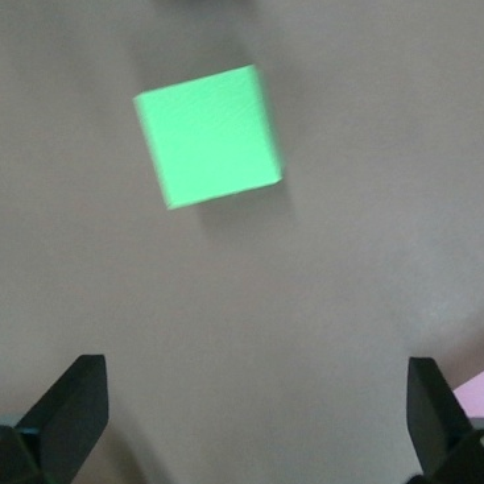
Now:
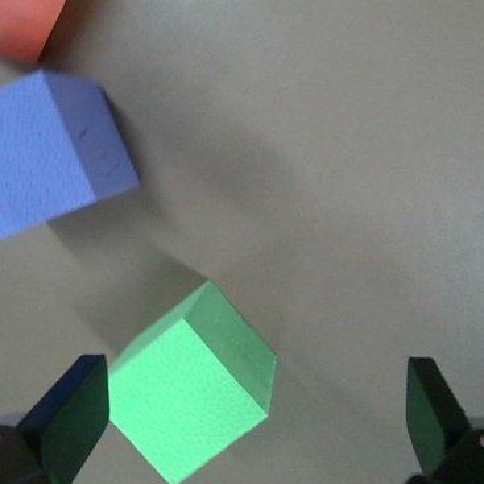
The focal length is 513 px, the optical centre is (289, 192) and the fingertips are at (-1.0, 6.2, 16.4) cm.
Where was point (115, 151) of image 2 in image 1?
out of view
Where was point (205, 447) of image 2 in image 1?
[214, 185]
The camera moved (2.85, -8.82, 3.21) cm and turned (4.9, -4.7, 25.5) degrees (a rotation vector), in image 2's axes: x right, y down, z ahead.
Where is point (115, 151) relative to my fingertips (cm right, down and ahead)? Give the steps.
Match in image 1: out of view, so can't triangulate
Depth by eye ≈ 26.6 cm
Right of the camera = (x - centre x) · depth / focal length = (115 - 289) · 26.6 / 513 = -9.0 cm
Down from the camera = (y - centre y) · depth / focal length = (151 - 192) · 26.6 / 513 = -2.1 cm
Offset = (right, down, depth) - fingertips = (-9.0, -2.1, 26.6) - (-1.0, 6.2, 16.4) = (-8.0, -8.3, 10.2) cm
Would closing now pinch that exact spot? no
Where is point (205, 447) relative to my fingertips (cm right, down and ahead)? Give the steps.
Match in image 1: (214, 185)
Lens distortion: small
Without the rotation = (214, 185) rotated by (-4.9, 4.7, -25.5) degrees = (269, 251)
Parallax in y = 251 - 447 = -196 px
Pixels from centre = 251 - 192 = 59 px
Depth = (focal length · move down - pixels from centre · move ahead) / parallax = (513 · (-8.82) - 59 · 3.21) / (-196) = (-4524.66 - 189.39) / (-196) = -4714.05 / (-196) = 24.1 cm
Right of the camera = (x - centre x) · depth / focal length = (205 - 289) · 24.1 / 513 = -3.9 cm
Down from the camera = (y - centre y) · depth / focal length = (447 - 192) · 24.1 / 513 = 12.0 cm
Offset = (right, down, depth) - fingertips = (-3.9, 12.0, 24.1) - (-1.0, 6.2, 16.4) = (-2.9, 5.8, 7.7) cm
Would closing now pinch that exact spot? no
